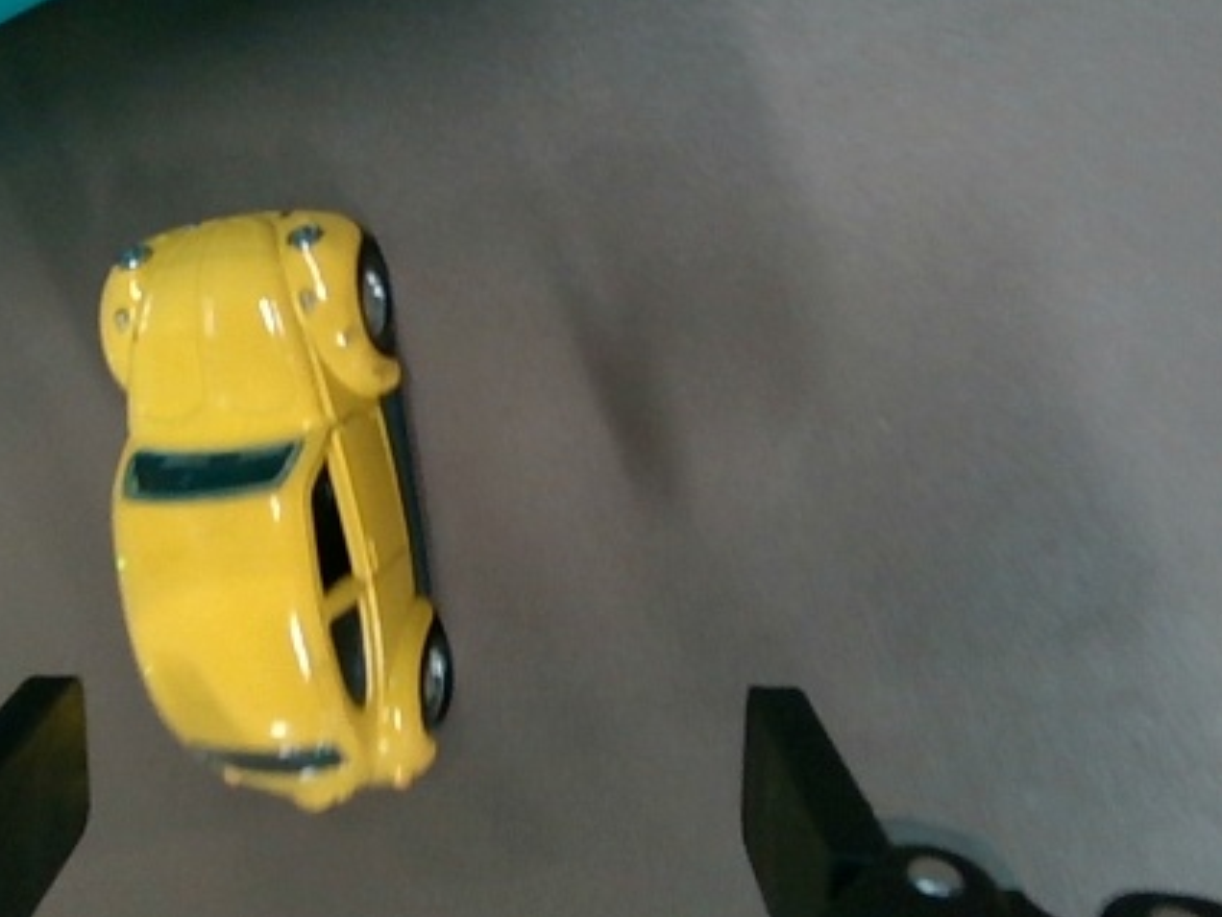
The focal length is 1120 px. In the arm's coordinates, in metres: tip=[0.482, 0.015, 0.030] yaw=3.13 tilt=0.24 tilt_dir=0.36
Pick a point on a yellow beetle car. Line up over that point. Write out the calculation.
Yellow beetle car: at (269, 503)
Where the gripper would land: (417, 749)
Gap right in the picture ≈ -0.016 m
Gap up in the picture ≈ 0.041 m
Picture right, in the arm's axes = (cos(yaw), sin(yaw)) = (cos(3.13), sin(3.13)) = (-1.000, 0.012)
Picture up, in the arm's axes = (-sin(yaw), cos(yaw)) = (-0.012, -1.000)
Move = gap right × picture right + gap up × picture up = -0.016 × (-1.000, 0.012) + 0.041 × (-0.012, -1.000) = (0.016, -0.041) m
Target = tip + move = (0.482, 0.015) + (0.016, -0.041) = (0.498, -0.026) m
Length of the move = √(0.016² + (-0.041)²) = 0.044 m
Lined up before moving (within 0.02 m)? 0.044 ≥ 0.02, so no
